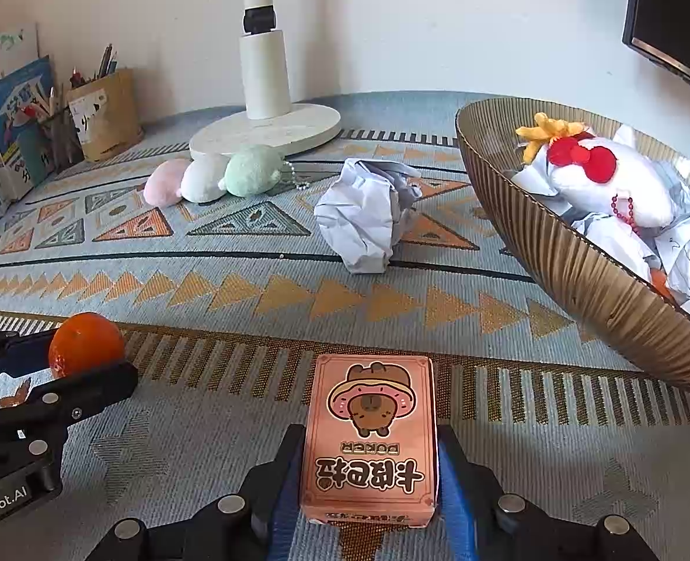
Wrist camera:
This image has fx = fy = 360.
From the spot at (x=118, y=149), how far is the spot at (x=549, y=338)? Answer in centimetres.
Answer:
52.9 cm
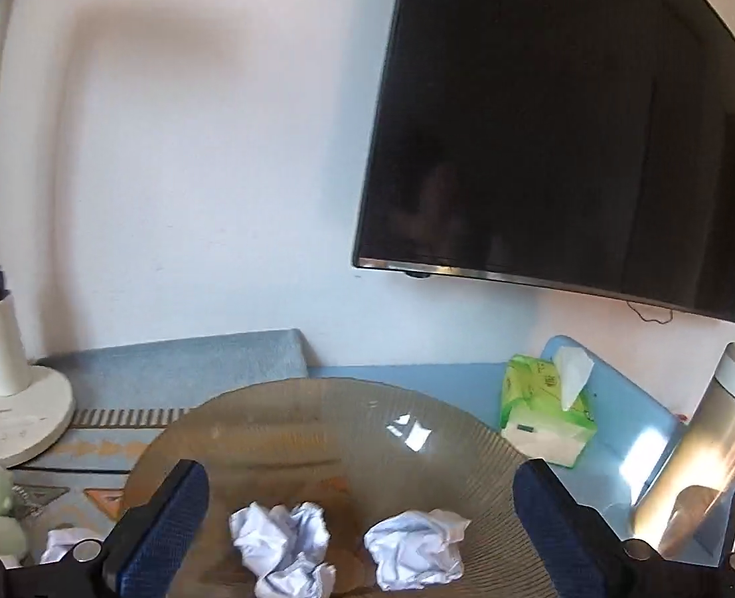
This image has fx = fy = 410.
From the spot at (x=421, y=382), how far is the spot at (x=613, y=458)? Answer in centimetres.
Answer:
25.8 cm
